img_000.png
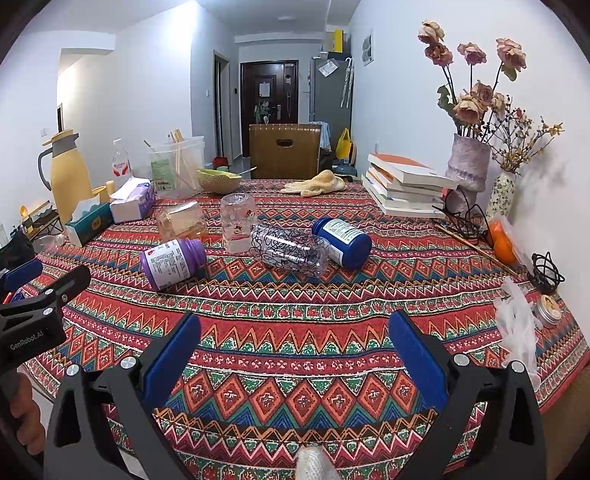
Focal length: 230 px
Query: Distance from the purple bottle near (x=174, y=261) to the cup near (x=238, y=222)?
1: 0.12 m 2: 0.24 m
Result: 1
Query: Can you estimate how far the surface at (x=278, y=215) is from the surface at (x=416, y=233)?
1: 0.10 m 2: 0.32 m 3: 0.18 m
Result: 2
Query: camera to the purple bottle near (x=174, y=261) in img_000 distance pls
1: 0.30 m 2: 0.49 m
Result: 1
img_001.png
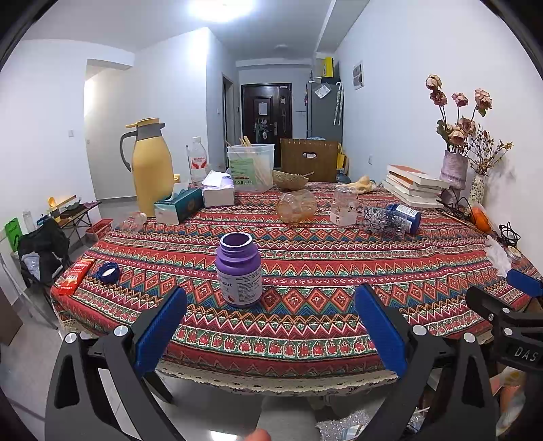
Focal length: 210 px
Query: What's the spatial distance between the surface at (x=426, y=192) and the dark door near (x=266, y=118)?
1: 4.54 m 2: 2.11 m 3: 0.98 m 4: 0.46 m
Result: 1
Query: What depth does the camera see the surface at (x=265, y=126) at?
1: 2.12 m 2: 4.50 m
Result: 2
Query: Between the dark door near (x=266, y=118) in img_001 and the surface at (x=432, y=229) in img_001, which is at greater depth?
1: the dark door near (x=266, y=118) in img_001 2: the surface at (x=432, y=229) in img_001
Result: 1
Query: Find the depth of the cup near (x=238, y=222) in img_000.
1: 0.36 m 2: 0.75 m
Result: 1
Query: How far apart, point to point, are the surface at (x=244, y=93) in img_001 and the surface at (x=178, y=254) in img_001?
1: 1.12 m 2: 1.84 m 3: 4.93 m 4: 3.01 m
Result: 3
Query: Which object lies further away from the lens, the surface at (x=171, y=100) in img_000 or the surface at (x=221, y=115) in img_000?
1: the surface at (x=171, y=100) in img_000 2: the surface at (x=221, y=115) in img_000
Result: 2
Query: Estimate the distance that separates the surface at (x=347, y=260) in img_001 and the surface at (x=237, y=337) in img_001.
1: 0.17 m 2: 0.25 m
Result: 2
